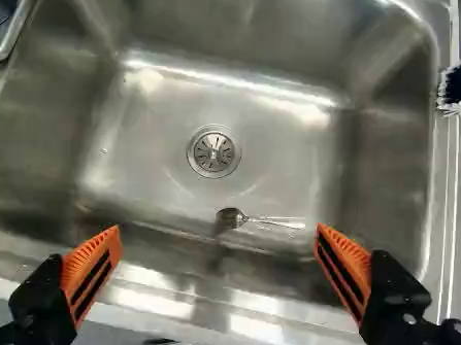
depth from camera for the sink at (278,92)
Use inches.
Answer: Around 20.1 in.
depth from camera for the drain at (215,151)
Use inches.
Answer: Around 19.7 in.
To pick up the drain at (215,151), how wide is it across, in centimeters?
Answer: Around 10.4 cm.
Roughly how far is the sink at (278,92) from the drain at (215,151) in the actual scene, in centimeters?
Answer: Around 18.3 cm.
